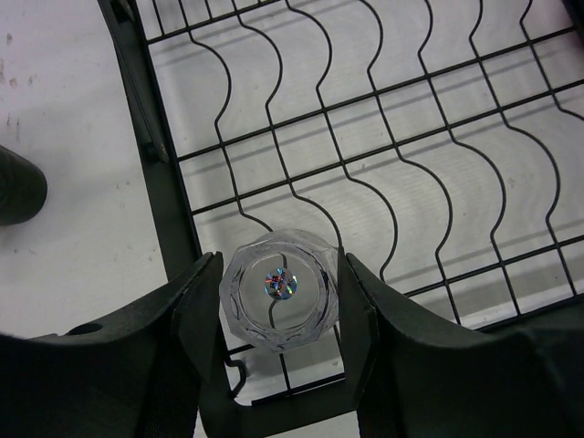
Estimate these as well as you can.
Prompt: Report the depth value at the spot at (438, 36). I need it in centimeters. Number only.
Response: 25.6

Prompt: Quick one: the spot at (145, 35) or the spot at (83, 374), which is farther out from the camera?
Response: spot at (145, 35)

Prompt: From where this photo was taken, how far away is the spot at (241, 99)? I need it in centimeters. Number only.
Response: 26.0

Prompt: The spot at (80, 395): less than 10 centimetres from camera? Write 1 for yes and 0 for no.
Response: 1

